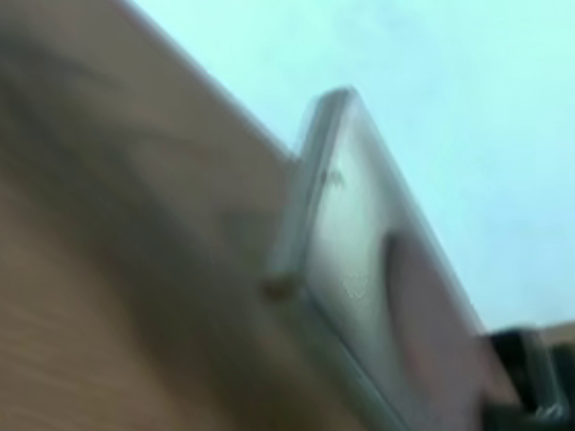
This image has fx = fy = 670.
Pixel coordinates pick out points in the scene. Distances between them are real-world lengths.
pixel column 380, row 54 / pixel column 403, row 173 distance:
17.0 cm
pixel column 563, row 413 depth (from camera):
26.3 cm
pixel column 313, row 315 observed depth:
11.8 cm
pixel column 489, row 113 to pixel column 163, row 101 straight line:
26.9 cm
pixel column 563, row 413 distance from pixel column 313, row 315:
19.3 cm
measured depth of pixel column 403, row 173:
64.0 cm
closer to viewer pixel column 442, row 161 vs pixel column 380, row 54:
pixel column 380, row 54
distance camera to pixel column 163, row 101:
45.8 cm
